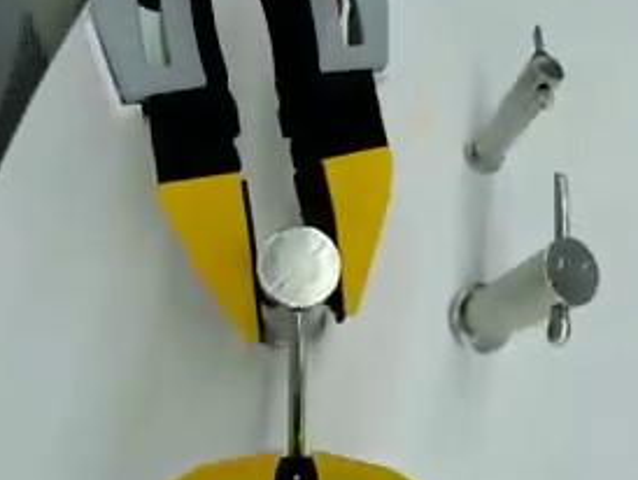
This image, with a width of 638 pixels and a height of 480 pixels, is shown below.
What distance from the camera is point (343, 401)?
165 mm

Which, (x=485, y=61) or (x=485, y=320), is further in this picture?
(x=485, y=61)

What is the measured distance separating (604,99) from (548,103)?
0.114 meters

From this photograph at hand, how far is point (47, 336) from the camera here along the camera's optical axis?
6.35 inches

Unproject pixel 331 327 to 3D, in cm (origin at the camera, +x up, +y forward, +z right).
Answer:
(-3.1, 17.4, 0.5)

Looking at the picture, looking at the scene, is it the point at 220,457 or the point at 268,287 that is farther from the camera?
the point at 220,457

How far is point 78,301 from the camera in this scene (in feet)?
0.549

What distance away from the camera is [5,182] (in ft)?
0.591

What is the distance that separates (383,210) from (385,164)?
0.50 inches

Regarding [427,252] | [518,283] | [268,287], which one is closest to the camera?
[268,287]

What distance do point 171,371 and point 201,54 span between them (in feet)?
0.351

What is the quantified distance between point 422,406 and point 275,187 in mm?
99

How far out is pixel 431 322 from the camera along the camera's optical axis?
0.585 ft

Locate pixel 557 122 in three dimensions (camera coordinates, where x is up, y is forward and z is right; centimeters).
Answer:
(5.7, 21.8, 11.8)

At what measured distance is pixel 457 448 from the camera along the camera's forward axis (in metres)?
0.163

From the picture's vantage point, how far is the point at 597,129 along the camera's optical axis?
22.0 cm

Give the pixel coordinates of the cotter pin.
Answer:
(296, 390)

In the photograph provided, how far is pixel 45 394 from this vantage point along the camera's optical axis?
15.4cm
